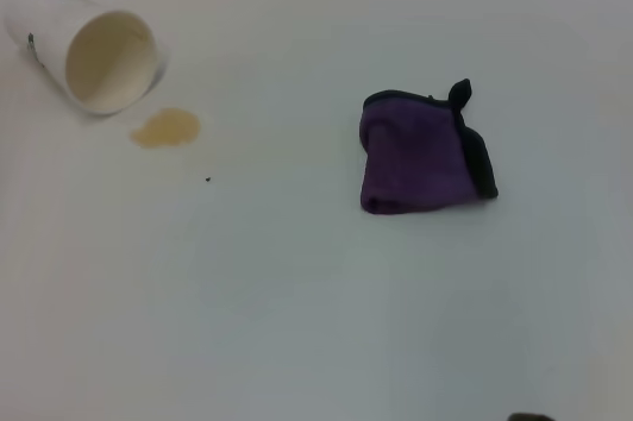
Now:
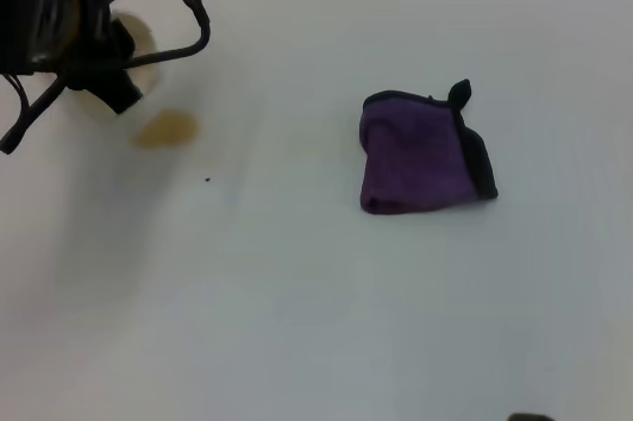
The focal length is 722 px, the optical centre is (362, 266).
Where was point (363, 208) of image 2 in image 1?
[363, 208]
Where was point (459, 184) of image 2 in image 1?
[459, 184]
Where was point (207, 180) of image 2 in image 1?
[207, 179]
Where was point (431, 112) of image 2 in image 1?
[431, 112]
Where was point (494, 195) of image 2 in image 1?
[494, 195]
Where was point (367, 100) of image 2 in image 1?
[367, 100]
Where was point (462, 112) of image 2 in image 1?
[462, 112]
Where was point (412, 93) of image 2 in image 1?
[412, 93]
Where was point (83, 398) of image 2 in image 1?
[82, 398]
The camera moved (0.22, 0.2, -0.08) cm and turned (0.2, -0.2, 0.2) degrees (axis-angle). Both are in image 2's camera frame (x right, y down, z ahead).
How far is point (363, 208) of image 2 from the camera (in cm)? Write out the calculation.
In image 1: (363, 208)
Lens distortion: small
Without the rotation = (363, 208) rotated by (-0.2, 0.2, -0.2) degrees = (365, 211)
Parallax in y = 211 - 208 = 3 px, too small to triangulate
Depth by eye ≈ 58.8 cm
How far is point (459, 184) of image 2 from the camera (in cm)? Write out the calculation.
In image 1: (459, 184)
Lens distortion: small
Without the rotation = (459, 184) rotated by (-0.2, 0.2, -0.2) degrees = (461, 186)
Parallax in x = 461 - 459 = 2 px, too small to triangulate
Depth by eye ≈ 59.0 cm
